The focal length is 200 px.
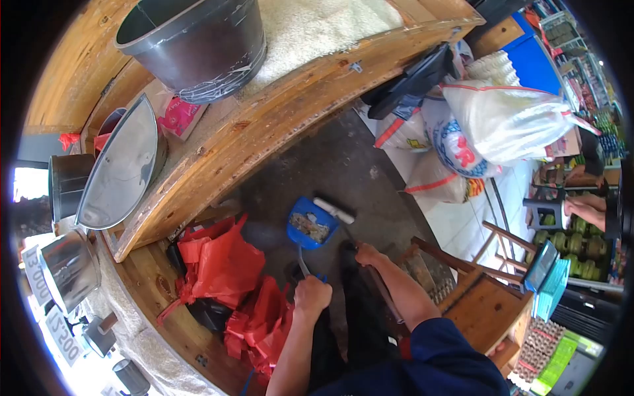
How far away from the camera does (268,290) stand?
666 mm

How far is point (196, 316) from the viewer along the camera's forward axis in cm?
45.5

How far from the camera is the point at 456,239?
115.6 cm

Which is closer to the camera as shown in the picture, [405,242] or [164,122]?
[164,122]

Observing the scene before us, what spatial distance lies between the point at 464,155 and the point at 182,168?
2.772 ft

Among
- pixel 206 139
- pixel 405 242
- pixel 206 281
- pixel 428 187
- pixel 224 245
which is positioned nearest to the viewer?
pixel 206 139

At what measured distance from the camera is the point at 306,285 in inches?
16.19

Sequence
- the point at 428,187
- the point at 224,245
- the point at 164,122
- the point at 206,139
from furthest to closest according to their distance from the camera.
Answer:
the point at 428,187
the point at 224,245
the point at 164,122
the point at 206,139

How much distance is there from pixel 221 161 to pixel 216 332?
1.685 ft

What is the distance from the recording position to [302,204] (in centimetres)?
111.1

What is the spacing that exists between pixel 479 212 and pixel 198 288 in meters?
1.69

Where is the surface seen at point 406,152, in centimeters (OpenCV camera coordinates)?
(46.4, -30.1, 106.1)

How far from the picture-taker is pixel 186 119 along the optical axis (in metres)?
0.34

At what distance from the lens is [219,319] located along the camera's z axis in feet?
1.62

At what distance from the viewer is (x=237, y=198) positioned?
107.2cm

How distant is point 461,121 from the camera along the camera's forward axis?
0.56m

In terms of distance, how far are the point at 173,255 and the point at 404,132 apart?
3.573ft

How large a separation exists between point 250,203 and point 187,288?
72.6 cm

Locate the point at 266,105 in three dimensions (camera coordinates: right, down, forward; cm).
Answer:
(-9.0, -15.6, 28.0)

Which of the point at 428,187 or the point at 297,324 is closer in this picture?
the point at 297,324

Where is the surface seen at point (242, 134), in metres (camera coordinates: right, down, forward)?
(-0.156, -0.135, 0.347)

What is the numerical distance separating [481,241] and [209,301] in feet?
5.48

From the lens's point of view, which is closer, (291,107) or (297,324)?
(297,324)
